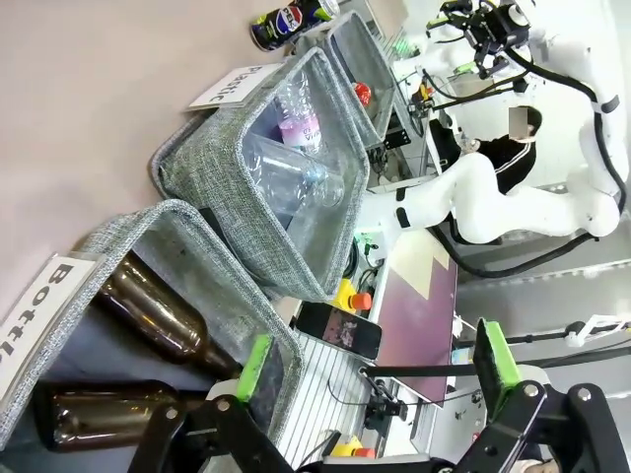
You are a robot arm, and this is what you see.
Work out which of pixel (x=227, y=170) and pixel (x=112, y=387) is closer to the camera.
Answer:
The closer one is pixel (x=112, y=387).
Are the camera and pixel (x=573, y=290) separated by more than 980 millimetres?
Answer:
Yes.
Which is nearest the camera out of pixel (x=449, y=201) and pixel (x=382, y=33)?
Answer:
Pixel (x=449, y=201) is closer.
